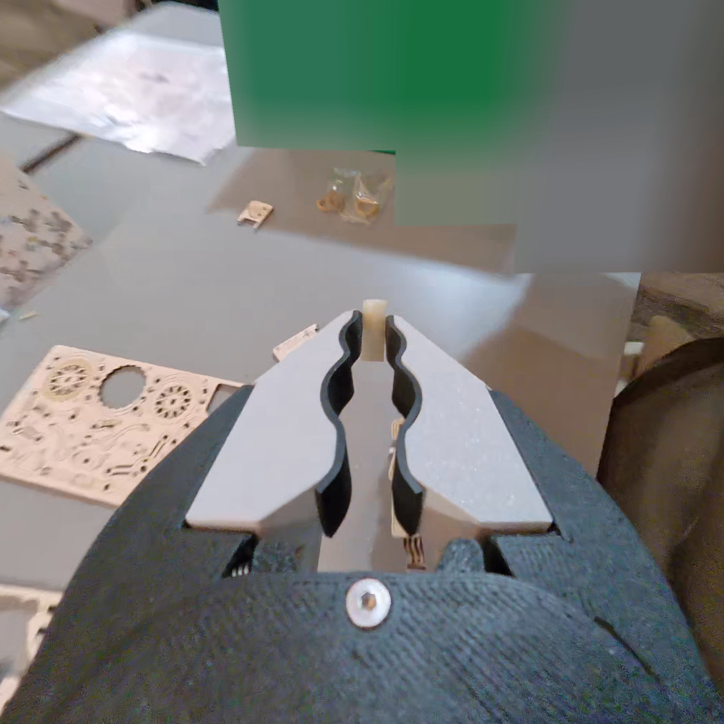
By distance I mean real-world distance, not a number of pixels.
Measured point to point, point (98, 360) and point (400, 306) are 22.7 cm apart.
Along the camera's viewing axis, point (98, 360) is 27.6 cm out.
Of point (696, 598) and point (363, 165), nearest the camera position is point (696, 598).
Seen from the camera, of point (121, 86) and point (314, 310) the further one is point (121, 86).
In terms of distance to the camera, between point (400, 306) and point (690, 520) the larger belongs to point (400, 306).
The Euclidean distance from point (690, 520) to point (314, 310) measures 27.1 cm.
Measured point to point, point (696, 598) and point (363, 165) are 40.7 cm apart.
